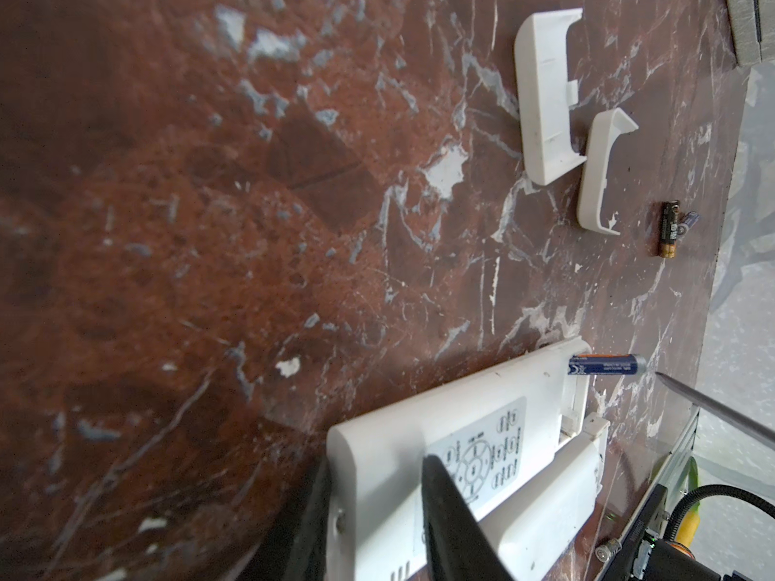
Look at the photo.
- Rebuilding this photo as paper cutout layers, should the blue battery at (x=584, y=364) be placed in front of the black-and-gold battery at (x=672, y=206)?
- Yes.
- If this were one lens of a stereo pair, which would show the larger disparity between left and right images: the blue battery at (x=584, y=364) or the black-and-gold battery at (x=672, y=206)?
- The blue battery.
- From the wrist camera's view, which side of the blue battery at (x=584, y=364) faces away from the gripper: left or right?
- Right.
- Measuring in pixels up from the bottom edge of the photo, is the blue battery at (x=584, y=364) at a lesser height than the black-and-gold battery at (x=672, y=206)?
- Yes.
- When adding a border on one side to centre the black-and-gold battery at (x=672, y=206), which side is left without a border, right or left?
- Left.
